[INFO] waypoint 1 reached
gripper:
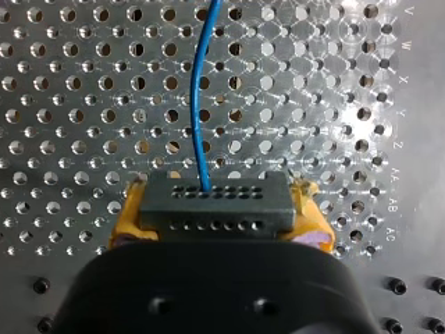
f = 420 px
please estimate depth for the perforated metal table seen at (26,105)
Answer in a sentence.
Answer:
From the lens, the perforated metal table seen at (26,105) is about 27.3 cm away.
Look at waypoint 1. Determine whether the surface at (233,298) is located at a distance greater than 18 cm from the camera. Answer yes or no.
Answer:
No
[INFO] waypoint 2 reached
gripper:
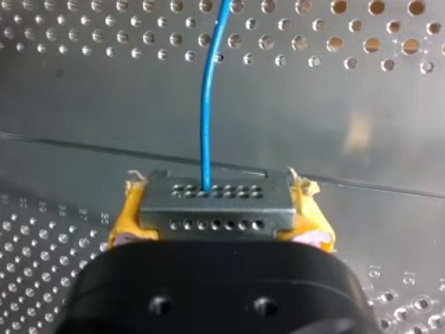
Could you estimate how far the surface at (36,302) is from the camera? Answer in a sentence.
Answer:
The surface at (36,302) appears at a camera distance of 39.0 cm.
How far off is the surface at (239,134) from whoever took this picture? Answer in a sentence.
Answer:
The depth of the surface at (239,134) is 29.8 cm.
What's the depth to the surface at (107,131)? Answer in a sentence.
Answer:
In camera coordinates, the surface at (107,131) has a depth of 33.6 cm.
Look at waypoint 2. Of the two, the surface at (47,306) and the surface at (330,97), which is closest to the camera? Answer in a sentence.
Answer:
Depth-wise, of the surface at (47,306) and the surface at (330,97), the nearer is the surface at (330,97).
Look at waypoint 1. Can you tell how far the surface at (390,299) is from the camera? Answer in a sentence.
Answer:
Judging by eye, the surface at (390,299) is 29.9 cm from the camera.
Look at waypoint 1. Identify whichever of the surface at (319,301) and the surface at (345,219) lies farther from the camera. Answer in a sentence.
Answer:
Between the surface at (319,301) and the surface at (345,219), the greater distance from the camera belongs to the surface at (345,219).
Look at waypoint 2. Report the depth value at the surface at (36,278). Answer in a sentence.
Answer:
Relative to the camera, the surface at (36,278) sits at a depth of 38.8 cm.
